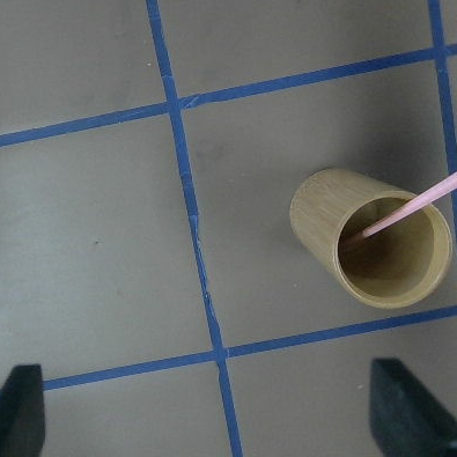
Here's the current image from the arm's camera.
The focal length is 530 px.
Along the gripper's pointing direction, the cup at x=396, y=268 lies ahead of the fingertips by 24.8 centimetres.
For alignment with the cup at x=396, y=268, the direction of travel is right.
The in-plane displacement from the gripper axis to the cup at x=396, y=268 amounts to 16.6 centimetres to the right and 3.3 centimetres down.
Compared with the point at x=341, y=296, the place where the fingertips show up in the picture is lower.
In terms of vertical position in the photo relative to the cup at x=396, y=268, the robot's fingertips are further down.
